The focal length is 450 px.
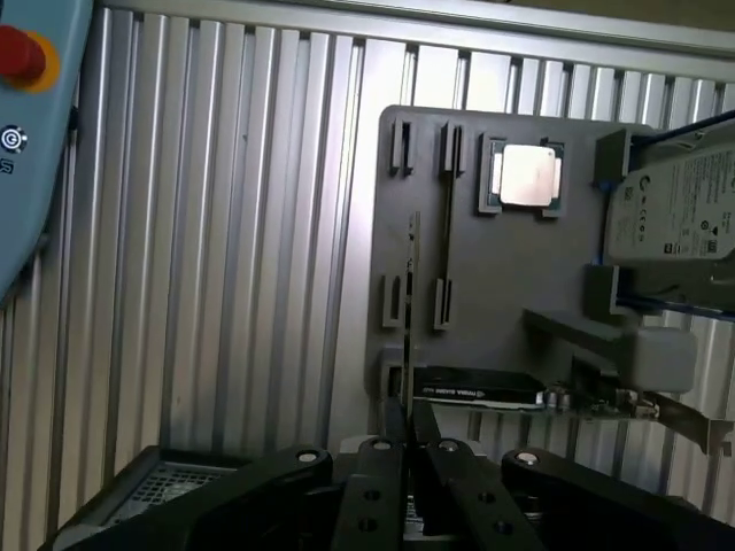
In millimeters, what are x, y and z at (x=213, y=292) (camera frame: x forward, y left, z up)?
(336, 114, -8)

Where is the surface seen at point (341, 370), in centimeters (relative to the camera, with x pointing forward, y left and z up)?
(34.3, 1.9, -6.8)

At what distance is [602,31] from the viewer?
0.34 metres

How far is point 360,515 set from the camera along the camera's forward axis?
0.08 m

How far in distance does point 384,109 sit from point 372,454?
0.920 feet

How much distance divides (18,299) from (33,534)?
7.06 inches

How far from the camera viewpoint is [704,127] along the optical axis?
0.816ft

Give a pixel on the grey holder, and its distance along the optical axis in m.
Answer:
[495,265], 0.336 m

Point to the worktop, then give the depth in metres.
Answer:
(230, 265), 0.336 metres

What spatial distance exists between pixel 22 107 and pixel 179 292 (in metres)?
0.15

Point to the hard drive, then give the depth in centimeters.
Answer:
(679, 212), 26.0 centimeters

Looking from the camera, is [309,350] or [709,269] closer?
[709,269]

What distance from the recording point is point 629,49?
34.2 cm

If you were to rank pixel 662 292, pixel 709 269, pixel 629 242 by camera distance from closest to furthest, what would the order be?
pixel 709 269 → pixel 662 292 → pixel 629 242

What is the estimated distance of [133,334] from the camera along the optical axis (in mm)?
334

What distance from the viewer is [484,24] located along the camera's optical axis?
1.107 ft

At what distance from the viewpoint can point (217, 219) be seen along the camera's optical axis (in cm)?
33.3

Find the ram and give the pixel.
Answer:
(412, 270)

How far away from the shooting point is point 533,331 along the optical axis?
34.0 centimetres

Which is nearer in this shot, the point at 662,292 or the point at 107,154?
the point at 662,292

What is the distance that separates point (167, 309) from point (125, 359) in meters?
0.05
